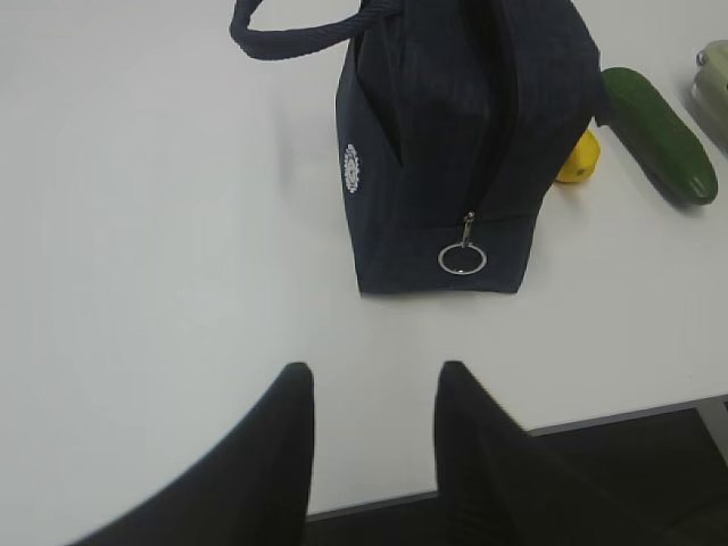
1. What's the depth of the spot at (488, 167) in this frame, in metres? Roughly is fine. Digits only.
0.32
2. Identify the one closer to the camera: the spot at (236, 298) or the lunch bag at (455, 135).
lunch bag at (455, 135)
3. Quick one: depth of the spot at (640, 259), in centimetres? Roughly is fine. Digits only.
46
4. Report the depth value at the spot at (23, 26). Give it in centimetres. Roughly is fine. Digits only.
59
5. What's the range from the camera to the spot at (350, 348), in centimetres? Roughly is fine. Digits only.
39
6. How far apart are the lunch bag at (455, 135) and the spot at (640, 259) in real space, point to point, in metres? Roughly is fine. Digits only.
0.24
